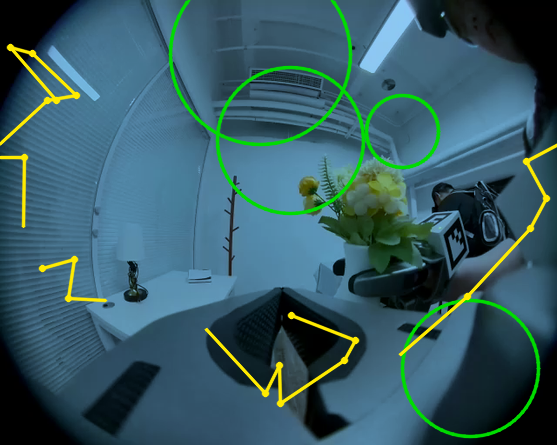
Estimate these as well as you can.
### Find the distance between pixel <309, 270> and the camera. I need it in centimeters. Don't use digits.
One hundred twenty-one centimetres

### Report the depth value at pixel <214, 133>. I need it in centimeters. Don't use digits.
Ninety-five centimetres

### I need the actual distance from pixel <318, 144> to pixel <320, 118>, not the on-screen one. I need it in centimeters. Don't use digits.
Twenty-nine centimetres

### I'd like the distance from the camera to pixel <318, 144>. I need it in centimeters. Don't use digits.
One hundred twenty-two centimetres

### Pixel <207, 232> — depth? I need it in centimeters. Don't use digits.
One hundred four centimetres

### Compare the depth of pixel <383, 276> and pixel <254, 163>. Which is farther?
Pixel <254, 163>

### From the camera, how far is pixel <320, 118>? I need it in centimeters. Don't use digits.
One hundred fourteen centimetres

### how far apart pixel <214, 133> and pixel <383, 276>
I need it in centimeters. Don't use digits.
One hundred thirty-five centimetres

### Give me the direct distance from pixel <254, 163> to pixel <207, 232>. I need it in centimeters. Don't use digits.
Seventy-four centimetres

